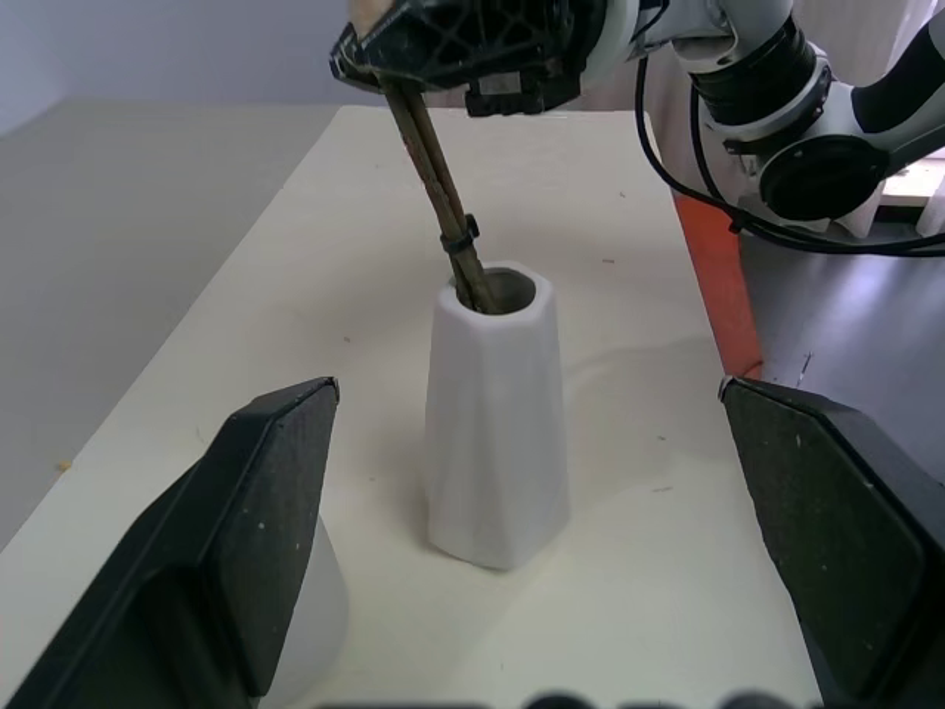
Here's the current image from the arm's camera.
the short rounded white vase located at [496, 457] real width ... 5.5 cm
